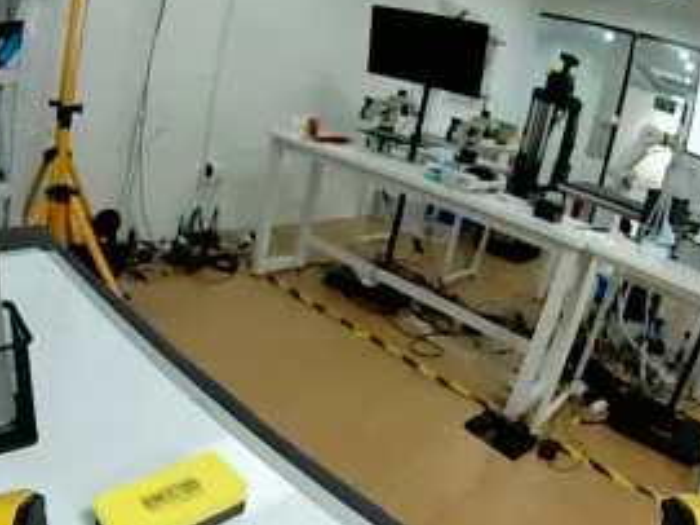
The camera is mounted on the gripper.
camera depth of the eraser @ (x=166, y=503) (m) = 0.33
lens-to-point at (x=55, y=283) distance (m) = 0.64
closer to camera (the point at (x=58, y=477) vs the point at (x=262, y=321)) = point at (x=58, y=477)
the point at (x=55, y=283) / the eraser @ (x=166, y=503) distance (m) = 0.43
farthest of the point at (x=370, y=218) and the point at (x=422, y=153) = point at (x=370, y=218)
